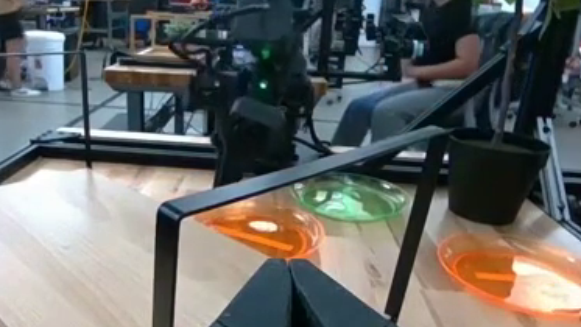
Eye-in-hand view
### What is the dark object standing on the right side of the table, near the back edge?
A black plant pot

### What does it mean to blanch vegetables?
Boil briefly, then cool quickly

### Can you measure the point at pixel (x=72, y=245) to pixel (x=573, y=2)? Round it.
Approximately 57 cm.

### the depth at pixel (x=500, y=321)? Round it.
I'd estimate 44 cm.

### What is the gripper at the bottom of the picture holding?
Nothing

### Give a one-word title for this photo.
Workshop

